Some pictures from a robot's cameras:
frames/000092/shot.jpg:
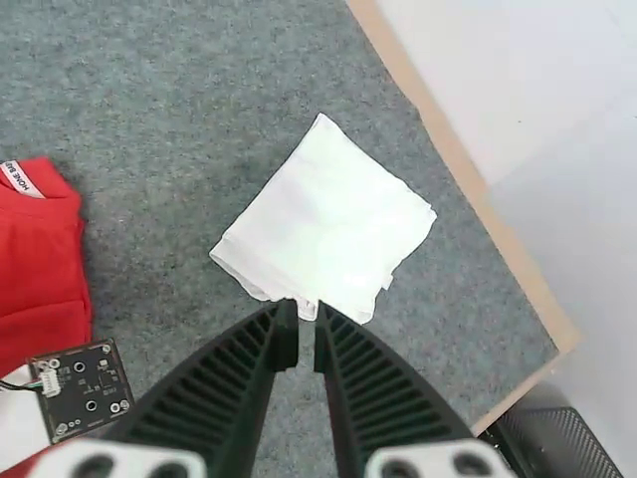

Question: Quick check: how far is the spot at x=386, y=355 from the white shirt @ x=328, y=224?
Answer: About 29.4 cm.

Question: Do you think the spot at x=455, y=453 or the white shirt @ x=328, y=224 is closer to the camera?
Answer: The spot at x=455, y=453.

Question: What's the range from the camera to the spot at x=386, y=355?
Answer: About 10.5 cm.

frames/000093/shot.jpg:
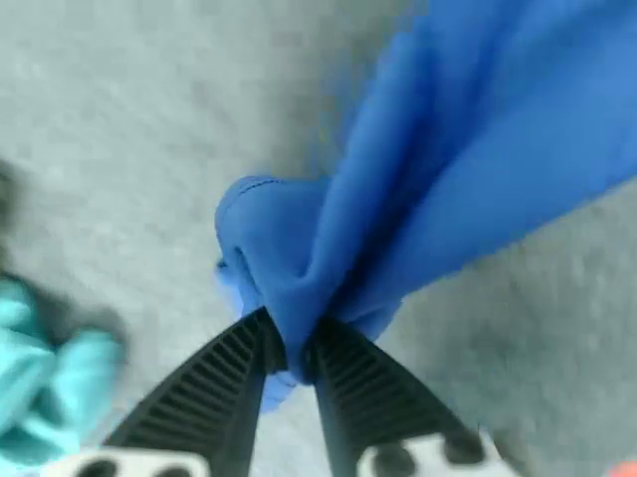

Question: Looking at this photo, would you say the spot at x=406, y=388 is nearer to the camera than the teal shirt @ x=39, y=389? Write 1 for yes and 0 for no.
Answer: 1

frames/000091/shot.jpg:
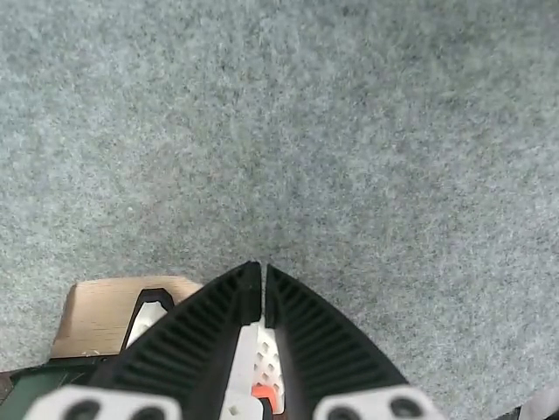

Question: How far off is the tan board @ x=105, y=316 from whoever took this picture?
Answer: About 24.4 cm.

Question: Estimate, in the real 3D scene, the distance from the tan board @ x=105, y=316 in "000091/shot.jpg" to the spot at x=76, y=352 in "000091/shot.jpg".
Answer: About 4.0 cm.

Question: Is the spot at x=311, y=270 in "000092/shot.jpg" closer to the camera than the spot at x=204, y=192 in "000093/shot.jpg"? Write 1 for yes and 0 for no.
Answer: 0

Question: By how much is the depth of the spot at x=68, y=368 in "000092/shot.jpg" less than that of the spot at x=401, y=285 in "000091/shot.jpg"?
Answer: 3.1 cm.

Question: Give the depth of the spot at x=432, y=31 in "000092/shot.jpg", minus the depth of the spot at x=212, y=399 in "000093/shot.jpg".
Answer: 40.7 cm.

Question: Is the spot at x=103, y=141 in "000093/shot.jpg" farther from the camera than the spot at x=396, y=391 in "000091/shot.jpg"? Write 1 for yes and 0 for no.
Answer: 1

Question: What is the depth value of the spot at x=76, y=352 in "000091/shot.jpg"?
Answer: About 25.8 cm.

